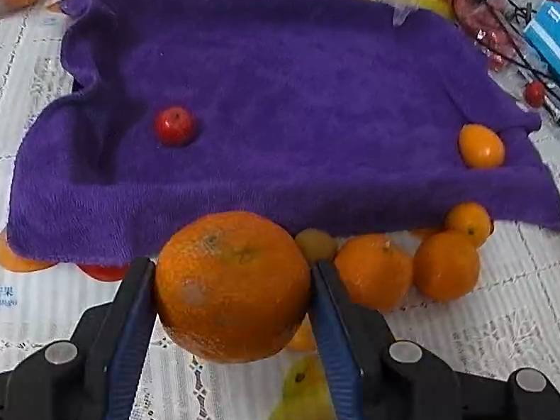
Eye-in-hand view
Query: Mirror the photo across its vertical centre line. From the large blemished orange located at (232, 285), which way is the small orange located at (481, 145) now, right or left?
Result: left
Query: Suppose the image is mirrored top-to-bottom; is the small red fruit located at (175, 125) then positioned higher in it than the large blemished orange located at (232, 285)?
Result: no
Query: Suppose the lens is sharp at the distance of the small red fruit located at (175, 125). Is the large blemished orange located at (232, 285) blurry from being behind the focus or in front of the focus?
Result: in front of the focus
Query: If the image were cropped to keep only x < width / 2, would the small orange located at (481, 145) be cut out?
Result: yes
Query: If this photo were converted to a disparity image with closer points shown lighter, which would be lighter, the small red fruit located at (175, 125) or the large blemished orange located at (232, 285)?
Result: the large blemished orange
